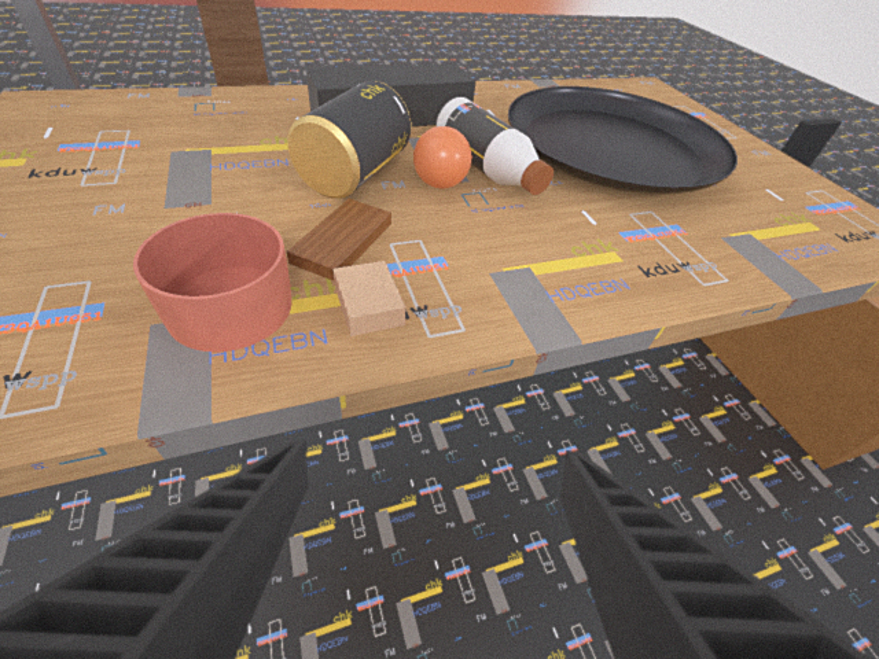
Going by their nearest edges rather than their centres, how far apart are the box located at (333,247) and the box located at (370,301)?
6 millimeters
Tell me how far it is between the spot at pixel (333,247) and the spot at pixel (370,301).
73 millimeters
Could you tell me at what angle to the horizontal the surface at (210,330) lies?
88°
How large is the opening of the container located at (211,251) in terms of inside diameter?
82 millimeters
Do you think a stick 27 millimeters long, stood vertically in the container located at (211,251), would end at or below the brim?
yes
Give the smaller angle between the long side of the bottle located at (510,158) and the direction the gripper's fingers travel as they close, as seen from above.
54°
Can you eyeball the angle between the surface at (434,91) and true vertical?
1°
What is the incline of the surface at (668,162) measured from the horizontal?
0°
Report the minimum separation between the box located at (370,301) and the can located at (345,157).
103 millimeters
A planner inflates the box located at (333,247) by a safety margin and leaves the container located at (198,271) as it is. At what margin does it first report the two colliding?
16 millimeters
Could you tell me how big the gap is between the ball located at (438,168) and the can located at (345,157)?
17 millimeters
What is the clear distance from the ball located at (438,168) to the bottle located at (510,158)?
11 millimeters
